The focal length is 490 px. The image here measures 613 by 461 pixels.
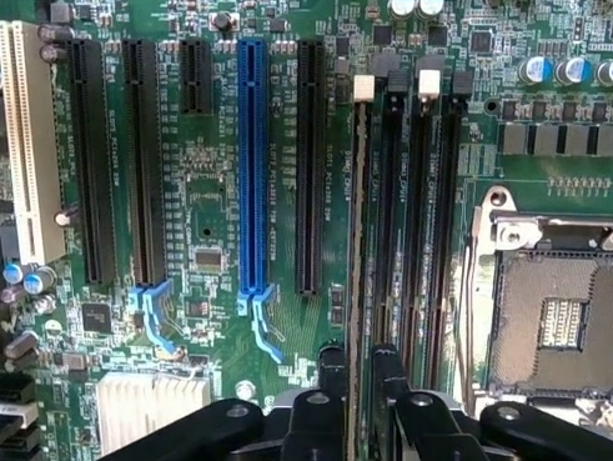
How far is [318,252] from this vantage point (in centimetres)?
18.3

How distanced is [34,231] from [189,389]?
83mm

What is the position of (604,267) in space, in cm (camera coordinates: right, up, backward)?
(10.8, -1.4, -17.5)

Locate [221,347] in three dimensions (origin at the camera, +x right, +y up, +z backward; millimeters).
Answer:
(-34, -47, -200)

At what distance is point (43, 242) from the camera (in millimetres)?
180

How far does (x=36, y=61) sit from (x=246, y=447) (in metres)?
0.149

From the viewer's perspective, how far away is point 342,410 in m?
0.103

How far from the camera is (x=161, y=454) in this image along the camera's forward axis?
0.086 meters

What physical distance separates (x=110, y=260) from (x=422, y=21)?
0.474 feet

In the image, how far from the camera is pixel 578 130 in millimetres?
162

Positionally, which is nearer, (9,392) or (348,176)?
(348,176)

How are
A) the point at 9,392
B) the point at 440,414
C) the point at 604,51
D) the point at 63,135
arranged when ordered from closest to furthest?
the point at 440,414
the point at 604,51
the point at 63,135
the point at 9,392

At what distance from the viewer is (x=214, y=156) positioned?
0.181 metres

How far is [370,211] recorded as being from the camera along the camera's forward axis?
0.587ft

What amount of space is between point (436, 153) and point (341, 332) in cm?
7.7

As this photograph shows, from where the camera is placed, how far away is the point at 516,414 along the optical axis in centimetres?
10.0

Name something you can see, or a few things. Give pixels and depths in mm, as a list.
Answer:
- ram [356, 219]: 179 mm
- empty CPU socket [564, 319]: 183 mm

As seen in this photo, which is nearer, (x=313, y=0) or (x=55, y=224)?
(x=313, y=0)
